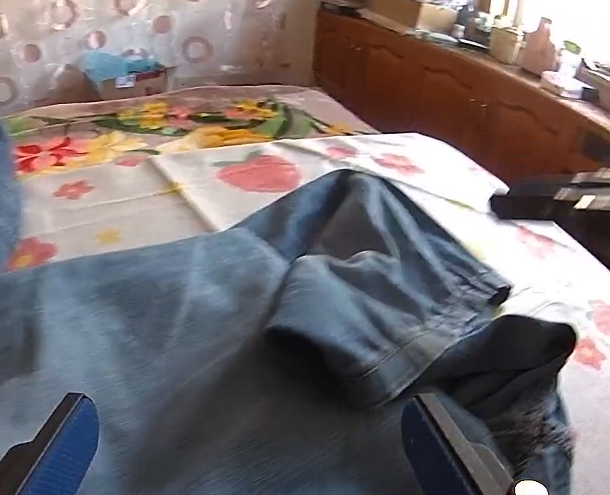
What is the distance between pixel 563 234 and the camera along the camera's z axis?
0.41 meters

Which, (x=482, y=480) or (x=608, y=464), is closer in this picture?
(x=482, y=480)

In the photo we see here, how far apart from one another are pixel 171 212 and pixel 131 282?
156 millimetres

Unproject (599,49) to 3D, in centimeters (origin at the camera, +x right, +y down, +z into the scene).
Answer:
(119.1, -80.5, 139.4)

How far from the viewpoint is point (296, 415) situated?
6.38 inches

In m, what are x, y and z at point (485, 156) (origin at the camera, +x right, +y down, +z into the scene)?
(0.670, -0.340, 1.556)

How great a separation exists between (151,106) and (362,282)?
127.7 cm

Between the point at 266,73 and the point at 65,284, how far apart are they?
7.170 ft

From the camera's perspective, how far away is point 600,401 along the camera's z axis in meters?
0.25

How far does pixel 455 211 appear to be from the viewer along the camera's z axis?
0.41 m

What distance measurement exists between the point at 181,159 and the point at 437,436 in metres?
0.39

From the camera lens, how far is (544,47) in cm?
144.0

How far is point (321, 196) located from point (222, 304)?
5.29 inches

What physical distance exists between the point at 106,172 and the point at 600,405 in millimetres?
446

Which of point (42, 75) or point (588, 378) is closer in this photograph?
point (588, 378)

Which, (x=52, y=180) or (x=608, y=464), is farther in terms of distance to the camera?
(x=52, y=180)

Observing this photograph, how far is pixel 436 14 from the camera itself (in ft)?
5.55

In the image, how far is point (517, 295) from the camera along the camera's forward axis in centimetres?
32.0

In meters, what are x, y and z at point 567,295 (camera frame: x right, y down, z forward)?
(0.221, 0.035, 0.332)

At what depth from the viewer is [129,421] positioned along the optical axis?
14.5 centimetres

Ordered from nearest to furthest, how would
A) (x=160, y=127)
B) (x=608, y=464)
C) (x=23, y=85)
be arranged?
(x=608, y=464)
(x=160, y=127)
(x=23, y=85)

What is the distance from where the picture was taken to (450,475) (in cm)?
7.7

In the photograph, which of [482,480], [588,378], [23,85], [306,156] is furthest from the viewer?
[23,85]
